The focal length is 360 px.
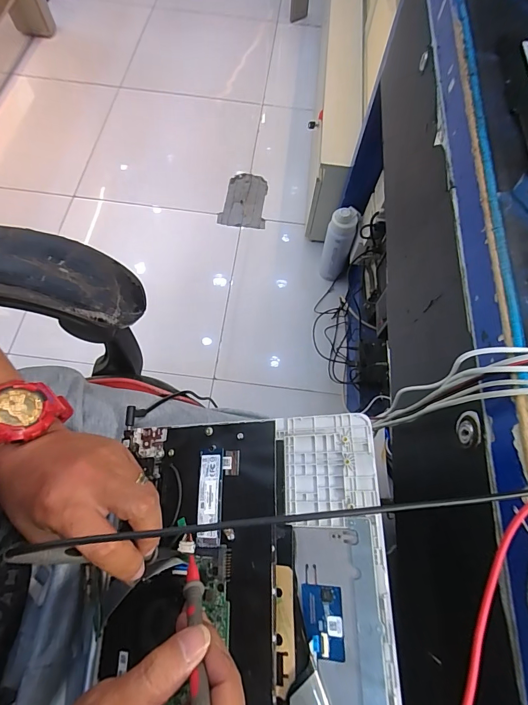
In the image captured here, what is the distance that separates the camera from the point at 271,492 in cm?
28.7

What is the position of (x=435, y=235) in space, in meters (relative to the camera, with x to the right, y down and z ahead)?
(0.179, -0.122, 0.376)

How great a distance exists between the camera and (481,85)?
1.141 feet

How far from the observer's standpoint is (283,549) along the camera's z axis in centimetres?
26.9

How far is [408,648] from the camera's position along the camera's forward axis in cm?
34.1

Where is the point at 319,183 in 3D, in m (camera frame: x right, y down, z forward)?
(0.165, -0.497, 1.058)

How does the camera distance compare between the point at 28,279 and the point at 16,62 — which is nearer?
the point at 28,279

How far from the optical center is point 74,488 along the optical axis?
226 mm

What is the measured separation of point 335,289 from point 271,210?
1.332 feet

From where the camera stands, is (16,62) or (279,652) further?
(16,62)

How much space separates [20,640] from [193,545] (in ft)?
0.548

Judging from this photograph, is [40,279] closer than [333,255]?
Yes

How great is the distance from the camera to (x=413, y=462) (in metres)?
0.386

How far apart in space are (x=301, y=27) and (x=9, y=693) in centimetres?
271.4

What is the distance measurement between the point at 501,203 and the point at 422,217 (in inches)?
5.13

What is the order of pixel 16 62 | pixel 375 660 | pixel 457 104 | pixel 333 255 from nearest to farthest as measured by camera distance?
pixel 375 660
pixel 457 104
pixel 333 255
pixel 16 62

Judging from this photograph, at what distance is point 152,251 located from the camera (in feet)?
4.625

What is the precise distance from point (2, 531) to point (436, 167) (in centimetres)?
53.7

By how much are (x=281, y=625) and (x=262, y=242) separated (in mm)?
1239

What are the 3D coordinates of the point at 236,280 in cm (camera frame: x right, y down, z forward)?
(-11.0, -28.8, 144.6)

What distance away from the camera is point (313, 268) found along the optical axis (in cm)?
134.4

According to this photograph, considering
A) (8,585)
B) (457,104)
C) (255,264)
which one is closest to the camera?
(8,585)

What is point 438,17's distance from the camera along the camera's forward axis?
1.450ft
